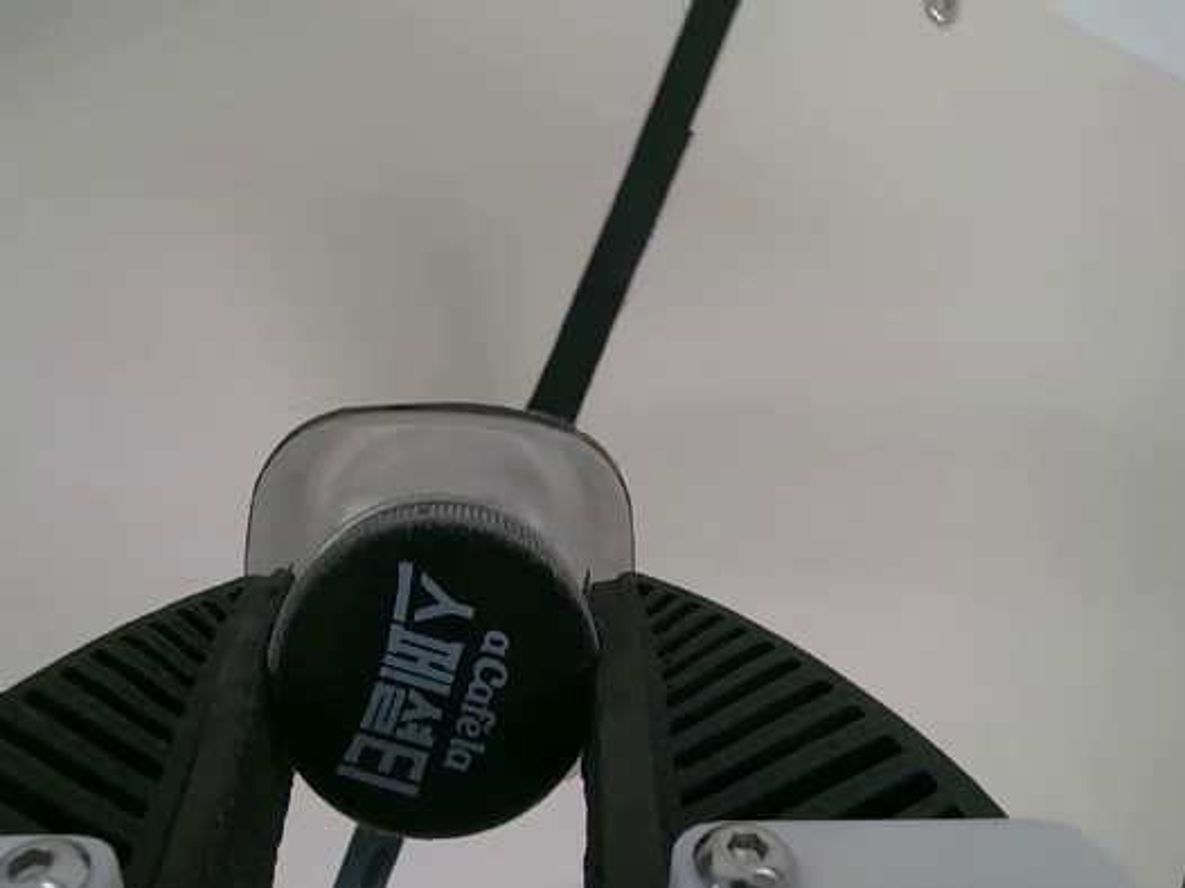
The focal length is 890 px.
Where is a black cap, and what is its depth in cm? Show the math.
Pixel: (431, 647)
Edges: (271, 668), (593, 668)
Size in the image = 593 - 271 = 322 px
True size ≈ 3.7 cm
Depth = focal length * true size / size in the image = 890 * 3.7 / 322 = 10.2 cm
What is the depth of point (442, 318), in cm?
33.4
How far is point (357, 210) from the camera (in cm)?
33.2
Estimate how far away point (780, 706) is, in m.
0.090
